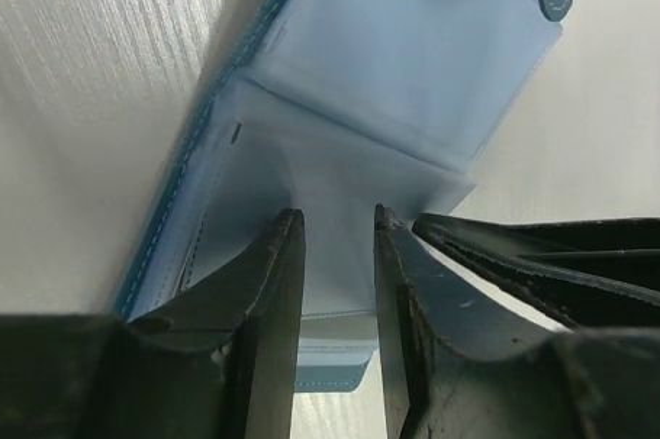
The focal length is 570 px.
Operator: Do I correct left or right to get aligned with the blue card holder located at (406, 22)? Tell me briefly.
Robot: From what I can see, right.
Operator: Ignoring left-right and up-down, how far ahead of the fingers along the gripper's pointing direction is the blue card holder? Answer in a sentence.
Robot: That'd be 0.039 m.
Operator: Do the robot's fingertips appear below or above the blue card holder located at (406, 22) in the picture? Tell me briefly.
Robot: The robot's fingertips appear below the blue card holder located at (406, 22) in the picture.
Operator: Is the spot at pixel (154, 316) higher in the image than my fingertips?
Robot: No.
